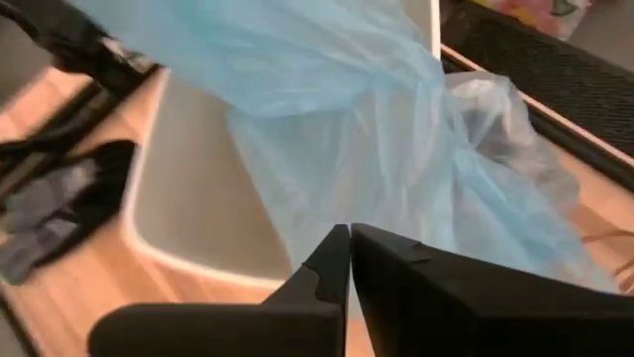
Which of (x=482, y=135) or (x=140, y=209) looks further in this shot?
(x=482, y=135)

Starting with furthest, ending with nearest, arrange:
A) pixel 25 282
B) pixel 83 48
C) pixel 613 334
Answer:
pixel 25 282 > pixel 83 48 > pixel 613 334

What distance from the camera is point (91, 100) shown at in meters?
0.566

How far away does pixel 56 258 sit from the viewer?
50.4 cm

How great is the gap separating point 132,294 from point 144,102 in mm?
325

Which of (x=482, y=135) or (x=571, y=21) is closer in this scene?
(x=482, y=135)

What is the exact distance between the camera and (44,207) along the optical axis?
0.503 metres

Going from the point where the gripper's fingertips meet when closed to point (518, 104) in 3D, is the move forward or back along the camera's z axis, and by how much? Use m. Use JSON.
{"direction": "forward", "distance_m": 0.281}

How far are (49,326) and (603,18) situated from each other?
2.105 m

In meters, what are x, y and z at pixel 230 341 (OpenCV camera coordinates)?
(-0.010, 0.018, 0.037)

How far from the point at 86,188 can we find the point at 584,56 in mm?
1066

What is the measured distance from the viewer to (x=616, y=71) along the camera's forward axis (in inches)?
28.64

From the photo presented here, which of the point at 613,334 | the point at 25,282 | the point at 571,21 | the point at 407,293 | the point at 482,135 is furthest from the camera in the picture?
the point at 571,21

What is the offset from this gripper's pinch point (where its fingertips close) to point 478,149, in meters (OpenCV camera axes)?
(0.184, -0.057, 0.275)

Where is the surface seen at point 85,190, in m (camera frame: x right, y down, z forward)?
(-0.360, 0.015, 0.492)

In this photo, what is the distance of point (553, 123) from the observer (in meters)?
0.452

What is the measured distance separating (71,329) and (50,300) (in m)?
0.062

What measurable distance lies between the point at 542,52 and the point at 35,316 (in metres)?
1.135

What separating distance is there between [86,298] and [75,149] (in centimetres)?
25.6

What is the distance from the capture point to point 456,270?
6.0 cm

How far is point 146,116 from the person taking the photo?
1.840 ft

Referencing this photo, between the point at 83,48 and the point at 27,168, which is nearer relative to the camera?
the point at 83,48

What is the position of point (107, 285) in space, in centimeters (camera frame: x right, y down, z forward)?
(-32.0, 15.8, 48.3)

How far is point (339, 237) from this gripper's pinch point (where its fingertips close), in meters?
0.017

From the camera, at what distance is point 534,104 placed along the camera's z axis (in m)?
0.463

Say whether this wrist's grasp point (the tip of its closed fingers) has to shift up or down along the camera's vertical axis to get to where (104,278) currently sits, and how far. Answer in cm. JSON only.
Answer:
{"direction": "down", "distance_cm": 13.1}

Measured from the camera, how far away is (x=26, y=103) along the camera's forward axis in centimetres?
60.4
